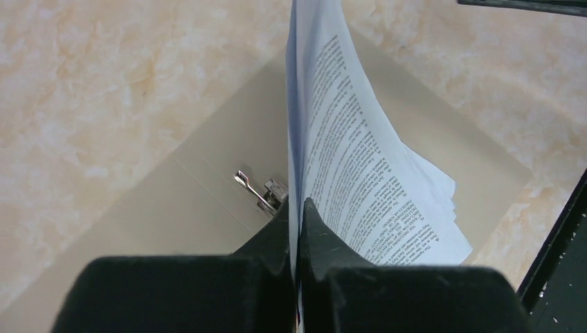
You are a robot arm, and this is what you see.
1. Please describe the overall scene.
A gripper with dark jaws is positioned over an open beige folder on a light, marbled surface. White pages covered in printed text curve upward above the folder, and a metal fastener is visible beside them. Parts of other dark objects appear at the right edge of the view.
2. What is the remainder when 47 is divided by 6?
Five.
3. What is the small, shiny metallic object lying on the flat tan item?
A metal clip or fastener.
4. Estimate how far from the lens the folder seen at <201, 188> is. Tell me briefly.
Depth: 30.9 cm.
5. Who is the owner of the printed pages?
The photo cannot show that.
